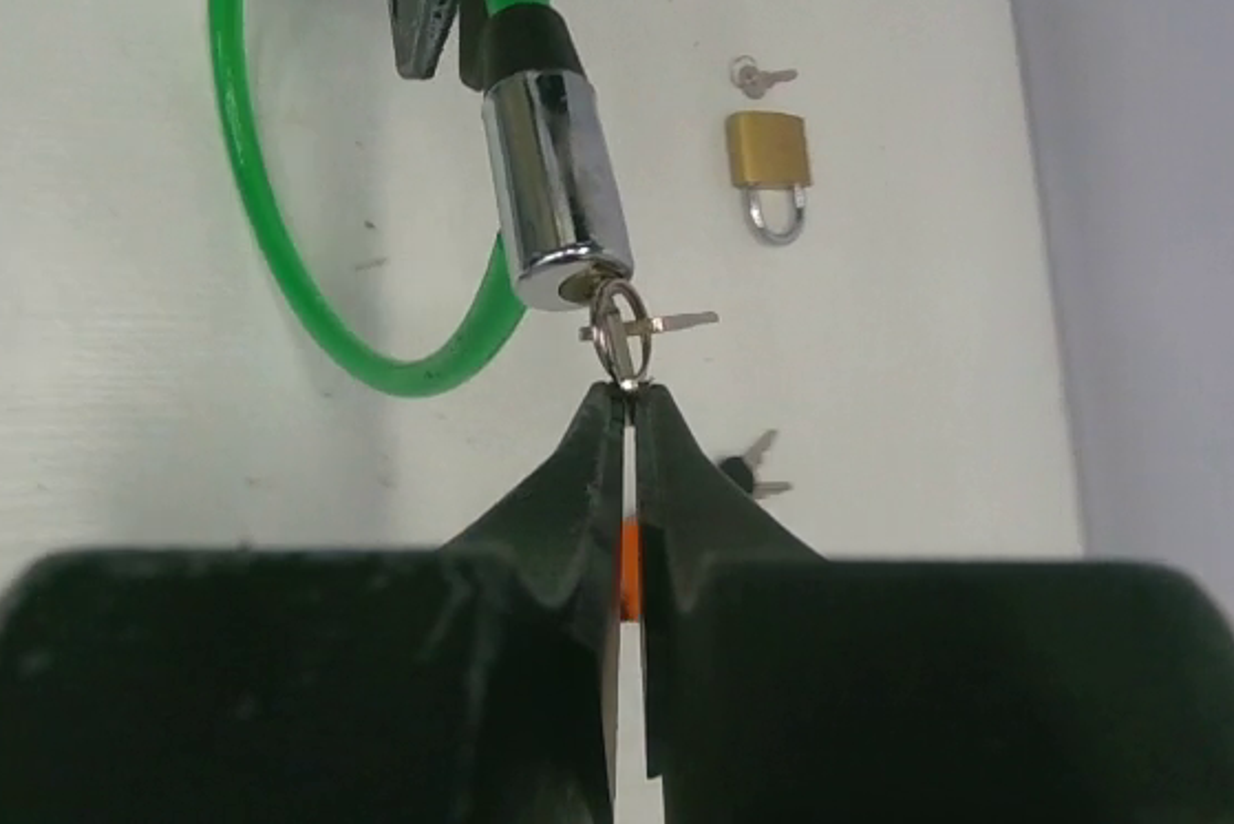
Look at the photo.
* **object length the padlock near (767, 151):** 7.3 cm
